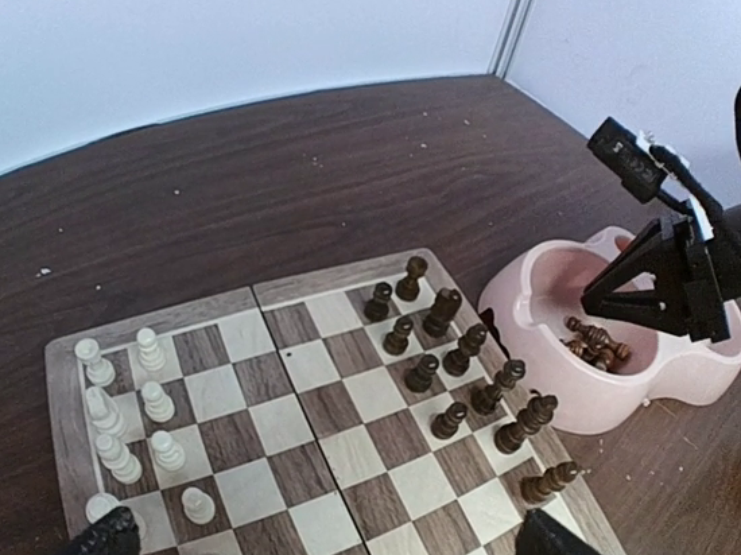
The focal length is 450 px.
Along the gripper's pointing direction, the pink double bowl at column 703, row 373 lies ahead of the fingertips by 17.9 cm.
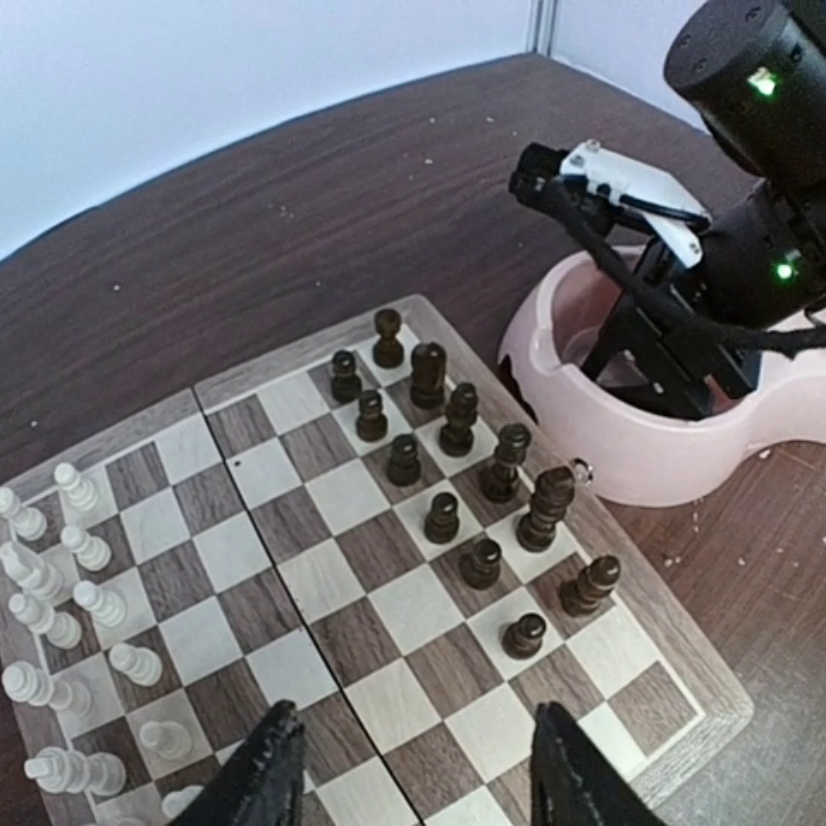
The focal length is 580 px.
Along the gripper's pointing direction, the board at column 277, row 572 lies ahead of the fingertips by 13.0 cm.
